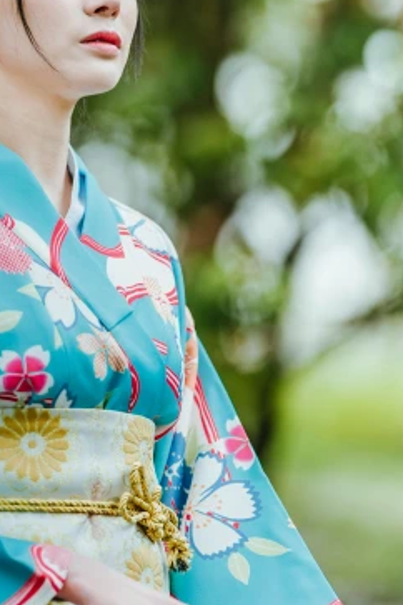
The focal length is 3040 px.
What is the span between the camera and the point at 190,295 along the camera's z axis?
9.97 meters

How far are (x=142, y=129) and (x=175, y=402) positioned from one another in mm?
7426

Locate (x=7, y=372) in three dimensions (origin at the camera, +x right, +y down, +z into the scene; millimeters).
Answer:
(-208, 75, 3264)

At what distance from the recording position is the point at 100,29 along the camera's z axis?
3565 millimetres

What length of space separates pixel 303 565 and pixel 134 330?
424 millimetres

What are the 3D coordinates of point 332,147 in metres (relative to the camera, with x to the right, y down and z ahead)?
(0.43, -0.51, 9.92)

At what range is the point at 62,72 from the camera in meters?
3.56

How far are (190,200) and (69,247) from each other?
329 inches

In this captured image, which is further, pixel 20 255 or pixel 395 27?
pixel 395 27

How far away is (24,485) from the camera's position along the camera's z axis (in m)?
3.32

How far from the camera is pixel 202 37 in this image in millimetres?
12584

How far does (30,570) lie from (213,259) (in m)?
7.44

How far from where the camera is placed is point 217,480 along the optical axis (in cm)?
382

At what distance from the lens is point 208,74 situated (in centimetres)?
1189

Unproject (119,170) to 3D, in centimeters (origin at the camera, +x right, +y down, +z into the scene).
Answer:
(-37, -58, 1346)

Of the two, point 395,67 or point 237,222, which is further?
point 237,222

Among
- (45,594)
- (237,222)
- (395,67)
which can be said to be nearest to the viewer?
(45,594)

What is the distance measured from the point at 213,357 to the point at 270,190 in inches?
44.1

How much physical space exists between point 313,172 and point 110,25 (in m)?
6.43

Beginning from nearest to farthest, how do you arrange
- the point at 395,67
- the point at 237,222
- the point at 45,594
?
1. the point at 45,594
2. the point at 395,67
3. the point at 237,222

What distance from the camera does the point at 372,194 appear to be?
9.48 meters

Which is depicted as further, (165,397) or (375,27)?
(375,27)

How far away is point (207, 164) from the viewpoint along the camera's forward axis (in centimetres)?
1084
